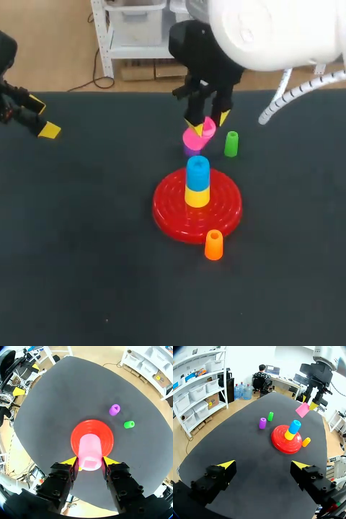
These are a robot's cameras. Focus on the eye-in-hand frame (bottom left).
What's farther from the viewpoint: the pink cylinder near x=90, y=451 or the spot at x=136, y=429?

The spot at x=136, y=429 lies farther out.

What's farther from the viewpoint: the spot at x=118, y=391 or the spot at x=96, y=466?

The spot at x=118, y=391 lies farther out.

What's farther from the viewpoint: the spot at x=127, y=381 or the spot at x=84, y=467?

The spot at x=127, y=381 lies farther out.

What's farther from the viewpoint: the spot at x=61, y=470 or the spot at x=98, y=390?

The spot at x=98, y=390 lies farther out.

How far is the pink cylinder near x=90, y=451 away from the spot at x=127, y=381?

15.8 inches

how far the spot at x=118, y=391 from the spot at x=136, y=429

Straight line: 7.7 inches.

